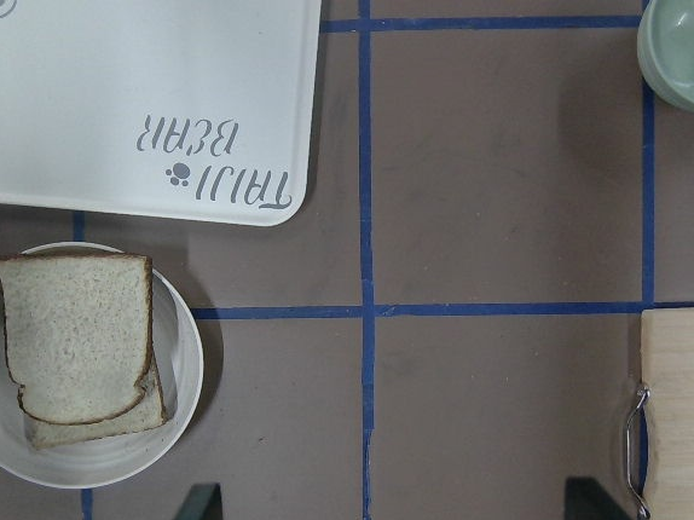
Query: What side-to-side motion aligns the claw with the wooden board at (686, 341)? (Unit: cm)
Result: 26.5 centimetres right
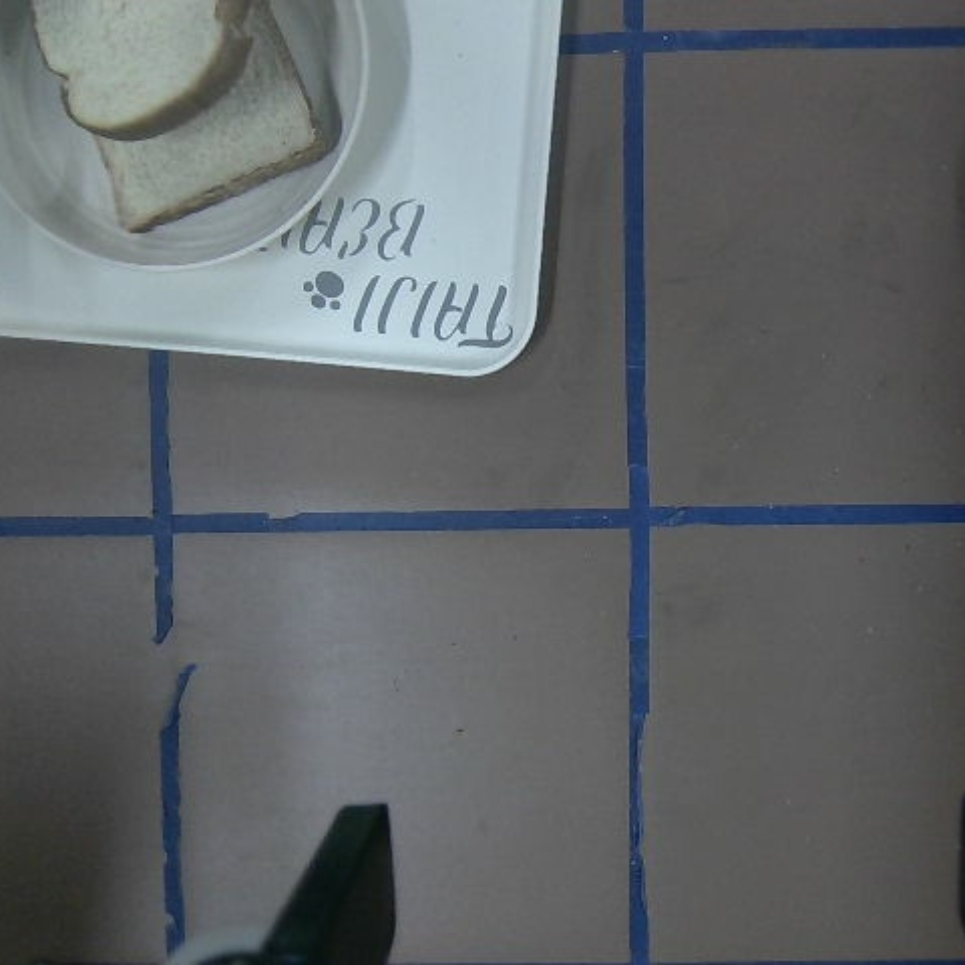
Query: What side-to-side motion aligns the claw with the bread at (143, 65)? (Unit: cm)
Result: 22.1 centimetres left
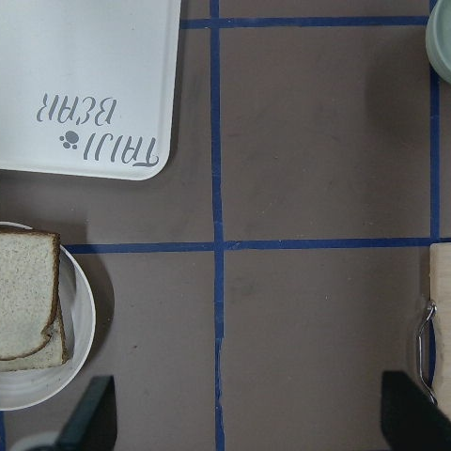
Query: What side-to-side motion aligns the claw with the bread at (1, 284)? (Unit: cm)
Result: 22.4 centimetres left
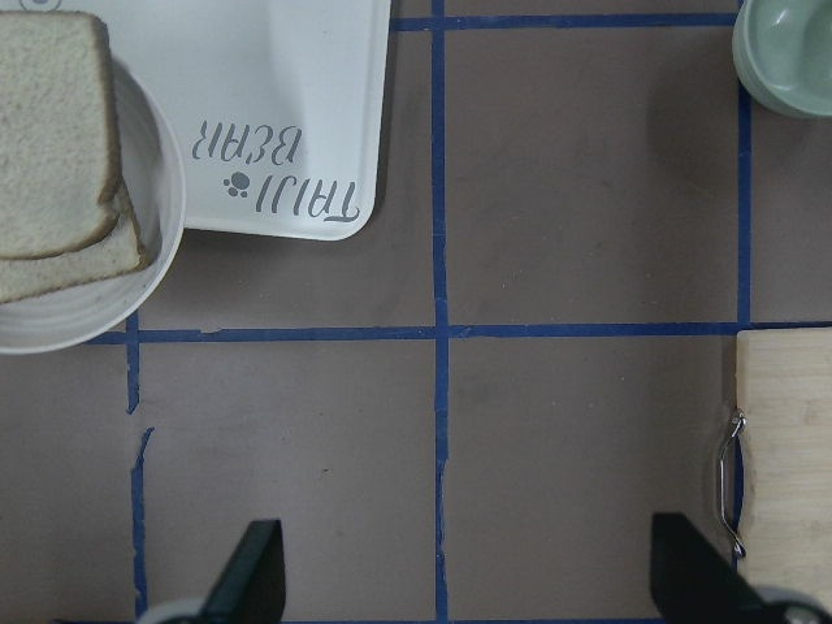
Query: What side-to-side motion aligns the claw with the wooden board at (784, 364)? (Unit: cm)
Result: 26.6 centimetres right
